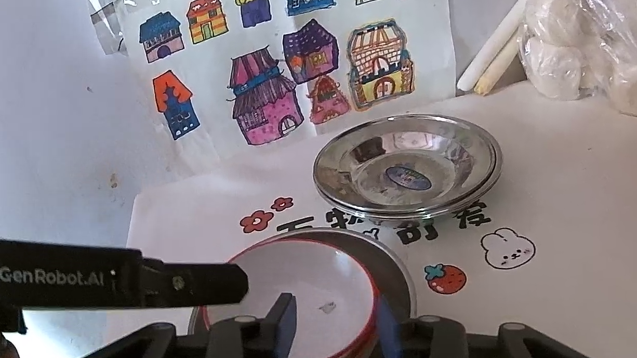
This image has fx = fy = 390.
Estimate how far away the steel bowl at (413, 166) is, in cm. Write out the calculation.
Actual span ~ 16.3 cm
Opposite edges: (314, 181), (501, 156)
Apparent span = sqrt((501 - 314)**2 + (181 - 156)**2) = 189 px
Depth = focal length * actual span / apparent span = 390 * 16.3 / 189 = 33.6 cm
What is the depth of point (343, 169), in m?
0.360
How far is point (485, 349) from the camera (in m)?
0.087
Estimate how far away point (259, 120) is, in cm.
44.7
